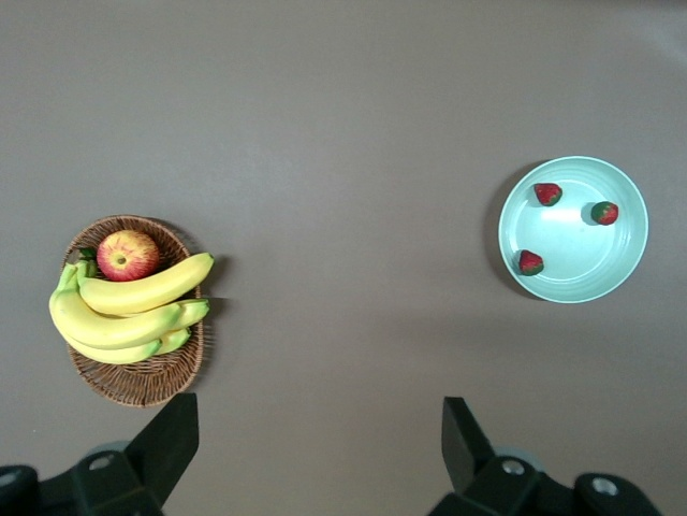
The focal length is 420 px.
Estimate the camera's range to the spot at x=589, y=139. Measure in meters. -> 0.57 meters
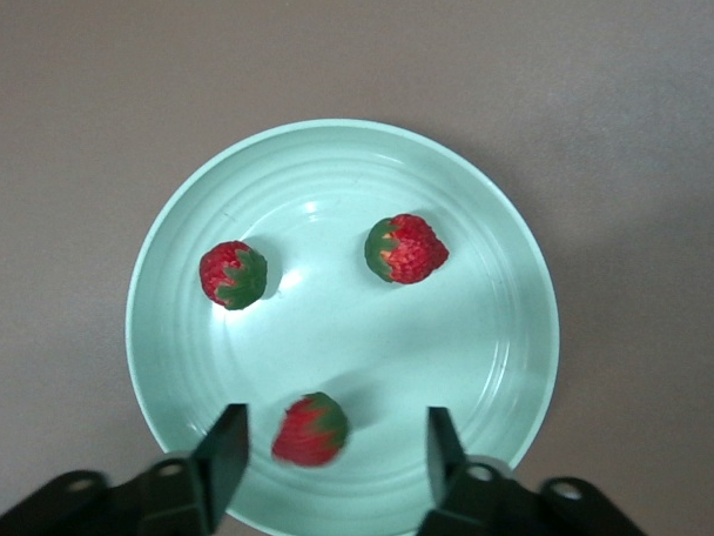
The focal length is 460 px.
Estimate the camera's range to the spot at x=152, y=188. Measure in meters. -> 0.24 meters
